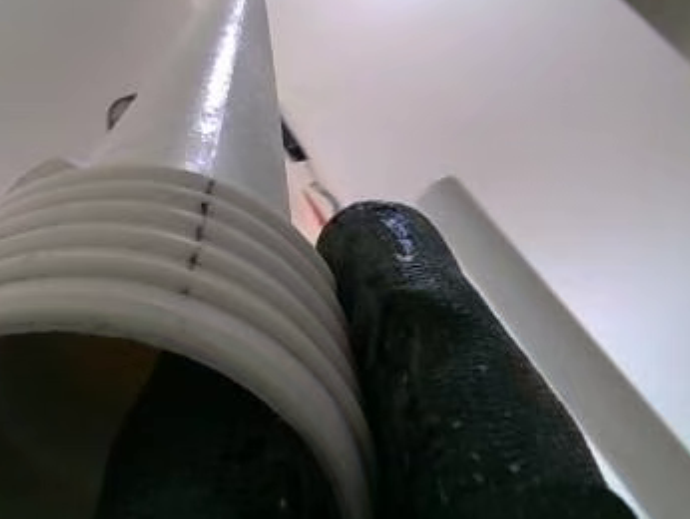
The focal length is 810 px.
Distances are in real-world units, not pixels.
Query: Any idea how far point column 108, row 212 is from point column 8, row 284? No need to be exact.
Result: 1 centimetre.
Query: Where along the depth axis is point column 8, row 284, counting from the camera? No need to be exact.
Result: 6 centimetres.
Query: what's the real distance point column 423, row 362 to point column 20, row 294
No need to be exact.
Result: 3 centimetres.
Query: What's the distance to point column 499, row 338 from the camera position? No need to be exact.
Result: 7 centimetres.
